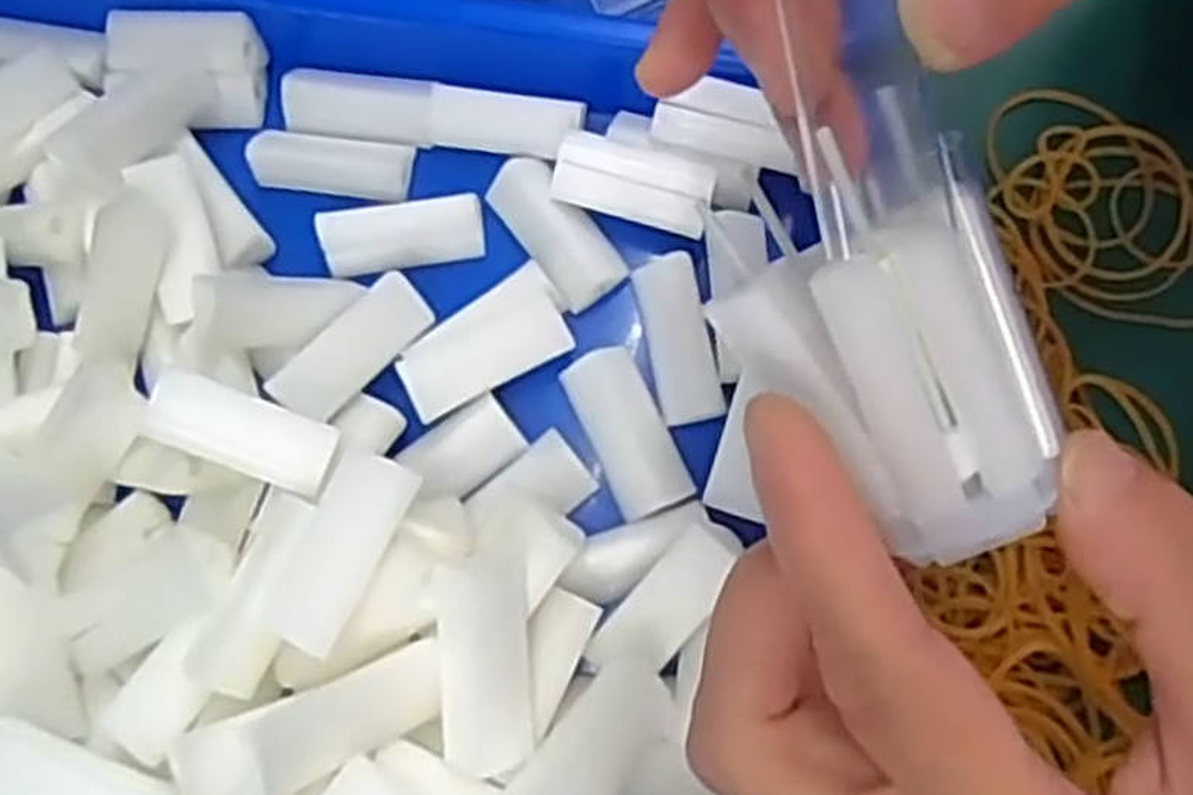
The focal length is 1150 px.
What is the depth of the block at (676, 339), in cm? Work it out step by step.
Opposite edges: (659, 256), (696, 425)
True size ~ 4.8 cm
Size in the image = sqrt((696 - 659)**2 + (425 - 256)**2) = 173 px
Depth = focal length * true size / size in the image = 1150 * 4.8 / 173 = 31.9 cm
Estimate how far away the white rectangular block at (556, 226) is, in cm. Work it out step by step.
Opposite edges: (503, 162), (603, 299)
True size ~ 4.8 cm
Size in the image = sqrt((603 - 503)**2 + (299 - 162)**2) = 170 px
Depth = focal length * true size / size in the image = 1150 * 4.8 / 170 = 32.5 cm
